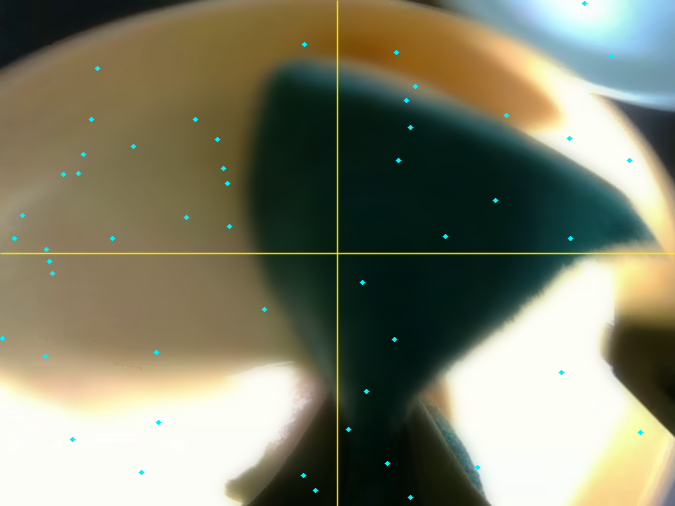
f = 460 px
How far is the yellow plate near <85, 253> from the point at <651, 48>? approx. 13.9 cm
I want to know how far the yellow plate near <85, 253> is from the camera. approx. 10.2 cm
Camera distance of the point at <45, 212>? approx. 9.6 cm
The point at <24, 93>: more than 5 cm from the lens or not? yes
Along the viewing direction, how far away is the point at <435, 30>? approx. 9.2 cm
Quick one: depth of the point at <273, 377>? approx. 11.5 cm
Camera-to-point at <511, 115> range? approx. 10.7 cm
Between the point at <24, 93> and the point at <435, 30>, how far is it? approx. 7.7 cm
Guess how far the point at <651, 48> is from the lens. approx. 10.4 cm
